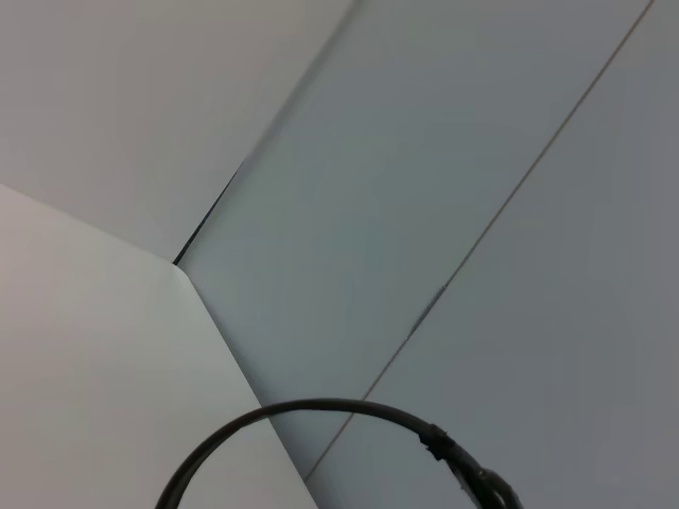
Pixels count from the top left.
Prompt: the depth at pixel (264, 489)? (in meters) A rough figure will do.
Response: Maybe 0.50 meters.

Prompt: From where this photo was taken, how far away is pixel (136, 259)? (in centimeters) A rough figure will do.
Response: Close to 77 centimeters.

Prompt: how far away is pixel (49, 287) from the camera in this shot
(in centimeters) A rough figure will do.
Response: 56 centimeters or so.

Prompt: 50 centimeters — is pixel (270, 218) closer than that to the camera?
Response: Nope.

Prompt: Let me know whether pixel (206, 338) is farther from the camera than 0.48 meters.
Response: Yep.

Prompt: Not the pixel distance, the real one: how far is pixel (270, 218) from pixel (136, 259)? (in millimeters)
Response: 170 millimeters

